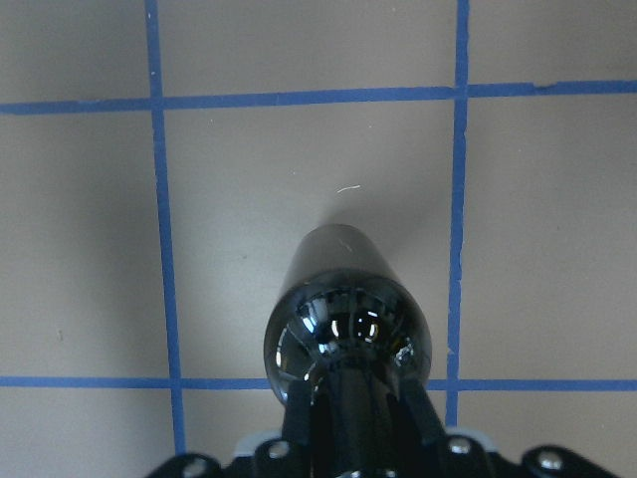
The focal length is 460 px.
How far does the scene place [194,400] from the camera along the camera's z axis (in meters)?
0.41

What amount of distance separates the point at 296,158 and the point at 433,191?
0.371ft

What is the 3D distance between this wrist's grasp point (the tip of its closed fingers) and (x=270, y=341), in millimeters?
51

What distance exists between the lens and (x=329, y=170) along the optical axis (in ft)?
1.21

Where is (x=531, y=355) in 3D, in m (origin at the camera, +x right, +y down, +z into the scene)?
(0.173, 0.099, 0.382)

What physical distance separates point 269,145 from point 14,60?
0.723 feet

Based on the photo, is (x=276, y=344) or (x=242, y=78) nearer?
(x=276, y=344)

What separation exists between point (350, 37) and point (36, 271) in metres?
0.33

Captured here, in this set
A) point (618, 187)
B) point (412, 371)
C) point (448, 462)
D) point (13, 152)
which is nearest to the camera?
point (448, 462)

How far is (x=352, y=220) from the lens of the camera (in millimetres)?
375

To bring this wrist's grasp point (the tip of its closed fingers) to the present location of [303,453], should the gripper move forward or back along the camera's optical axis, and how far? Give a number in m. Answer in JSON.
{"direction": "back", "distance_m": 0.046}

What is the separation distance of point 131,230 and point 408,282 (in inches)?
9.29

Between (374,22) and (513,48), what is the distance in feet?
0.35

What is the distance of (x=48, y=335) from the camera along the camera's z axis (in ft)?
1.34

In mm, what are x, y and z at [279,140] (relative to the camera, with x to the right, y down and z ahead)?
(-36, -76, 369)

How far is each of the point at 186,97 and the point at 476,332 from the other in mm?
305

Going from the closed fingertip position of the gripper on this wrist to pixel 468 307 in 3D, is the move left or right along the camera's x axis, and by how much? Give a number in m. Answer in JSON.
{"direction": "right", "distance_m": 0.108}

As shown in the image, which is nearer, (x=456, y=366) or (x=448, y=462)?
(x=448, y=462)

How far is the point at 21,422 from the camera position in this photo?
16.66 inches

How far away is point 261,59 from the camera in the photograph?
360 mm

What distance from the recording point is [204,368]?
40.3 centimetres

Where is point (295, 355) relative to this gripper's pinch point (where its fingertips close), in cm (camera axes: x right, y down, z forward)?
(-2.2, -1.3, 2.4)

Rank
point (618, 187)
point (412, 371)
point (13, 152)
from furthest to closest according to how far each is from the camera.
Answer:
point (13, 152) → point (618, 187) → point (412, 371)

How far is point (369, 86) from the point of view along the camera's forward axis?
358 mm

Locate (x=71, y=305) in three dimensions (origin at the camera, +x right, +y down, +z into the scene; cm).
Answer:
(-22.2, 6.1, 40.2)

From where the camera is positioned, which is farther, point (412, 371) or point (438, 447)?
point (412, 371)

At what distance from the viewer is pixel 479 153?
360 mm
